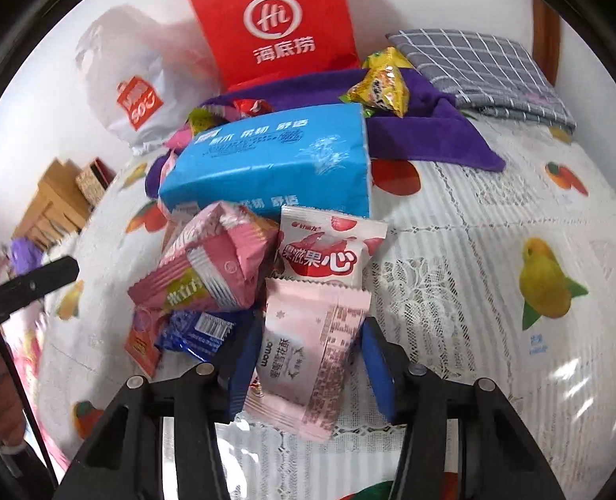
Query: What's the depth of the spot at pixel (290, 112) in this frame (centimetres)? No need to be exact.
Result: The estimated depth of the spot at pixel (290, 112) from the camera is 17 cm.
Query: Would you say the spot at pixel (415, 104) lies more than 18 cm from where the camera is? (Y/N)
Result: Y.
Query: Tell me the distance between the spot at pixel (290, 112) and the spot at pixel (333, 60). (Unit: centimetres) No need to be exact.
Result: The spot at pixel (290, 112) and the spot at pixel (333, 60) are 24 cm apart.
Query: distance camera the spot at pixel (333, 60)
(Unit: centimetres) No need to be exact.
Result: Measured from the camera, the spot at pixel (333, 60) is 30 cm away.
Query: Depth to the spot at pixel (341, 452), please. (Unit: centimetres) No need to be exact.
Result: The range from the camera to the spot at pixel (341, 452) is 9 cm.
